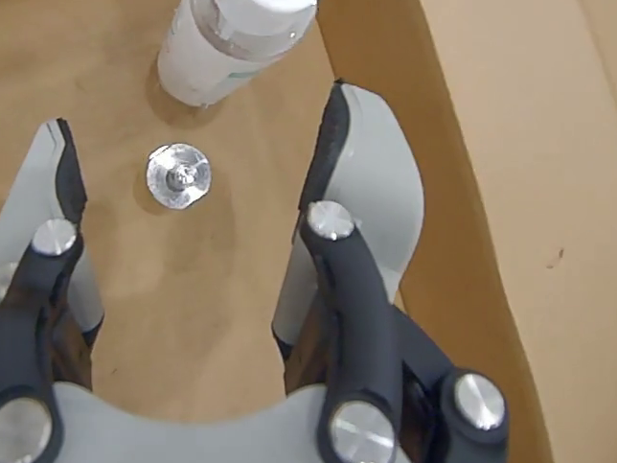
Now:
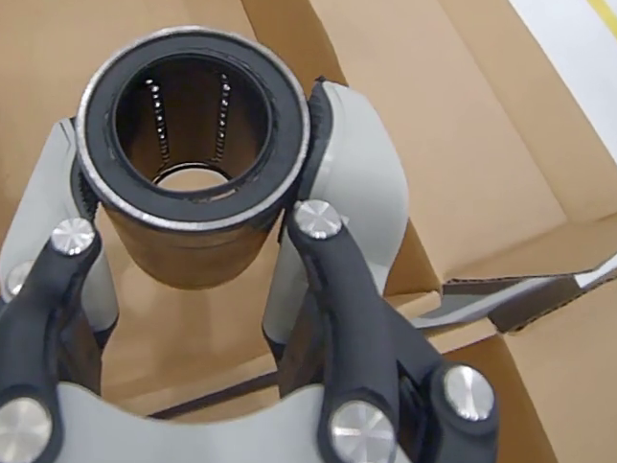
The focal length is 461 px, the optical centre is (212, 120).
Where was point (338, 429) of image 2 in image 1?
on the gripper
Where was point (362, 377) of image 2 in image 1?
on the gripper
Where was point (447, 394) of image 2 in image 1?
on the gripper
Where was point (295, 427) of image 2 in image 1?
on the gripper
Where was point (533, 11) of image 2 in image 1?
out of view
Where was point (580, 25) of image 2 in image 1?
out of view
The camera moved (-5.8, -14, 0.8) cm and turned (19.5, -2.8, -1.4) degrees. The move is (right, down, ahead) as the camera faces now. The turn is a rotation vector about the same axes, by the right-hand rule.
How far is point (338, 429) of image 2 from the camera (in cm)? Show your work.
Match in image 1: it moves with the camera, so can't triangulate
Depth by eye ~ 5.7 cm
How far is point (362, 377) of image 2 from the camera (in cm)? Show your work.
Match in image 1: it moves with the camera, so can't triangulate
Depth by eye ~ 6.4 cm
